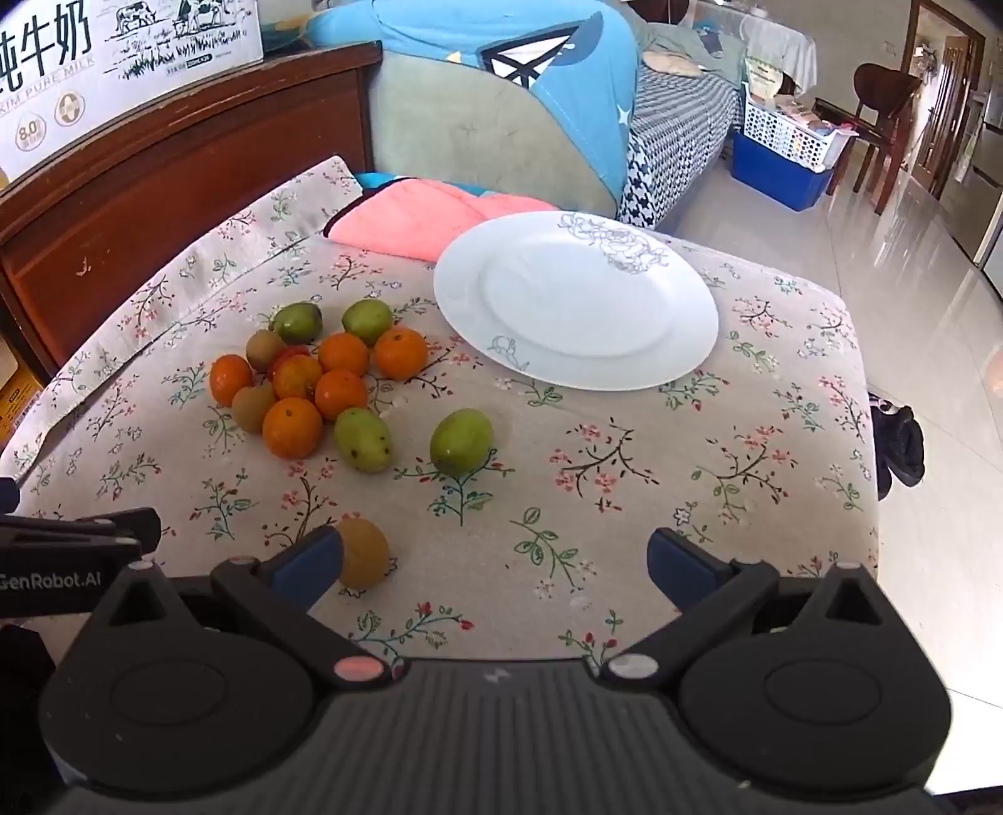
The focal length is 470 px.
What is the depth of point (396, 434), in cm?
25.2
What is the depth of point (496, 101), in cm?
41.6
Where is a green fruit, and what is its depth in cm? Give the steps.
Location: (461, 439)
Edge pixels: (431, 458), (491, 425)
Apparent size = sqrt((491 - 431)**2 + (458 - 425)**2) = 68 px
True size ~ 3.3 cm
Distance = focal length * true size / apparent size = 470 * 3.3 / 68 = 22.8 cm
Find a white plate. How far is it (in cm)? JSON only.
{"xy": [565, 298], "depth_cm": 32.5}
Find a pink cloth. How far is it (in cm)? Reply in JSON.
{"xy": [415, 216], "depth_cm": 37.2}
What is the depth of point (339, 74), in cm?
40.2
